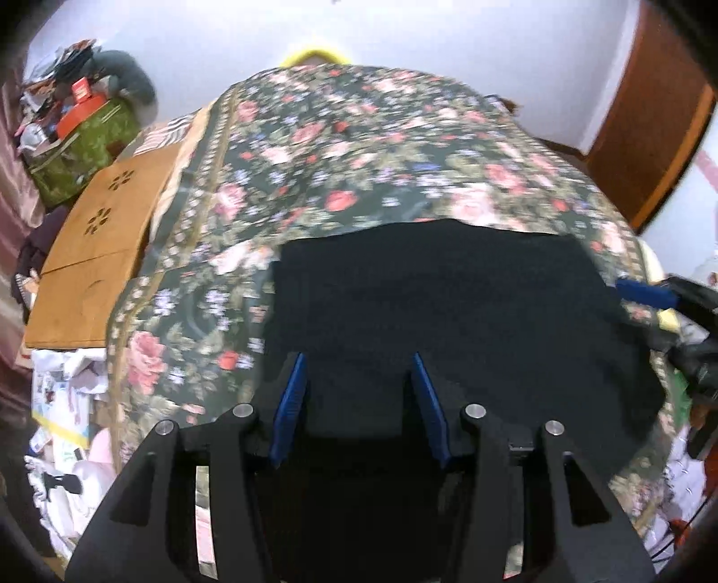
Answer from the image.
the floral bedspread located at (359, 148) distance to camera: 300mm.
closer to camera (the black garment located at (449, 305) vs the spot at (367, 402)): The spot at (367, 402).
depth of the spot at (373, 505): 107mm.
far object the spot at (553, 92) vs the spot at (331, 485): The spot at (553, 92).
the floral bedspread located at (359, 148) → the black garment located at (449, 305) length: 229mm.
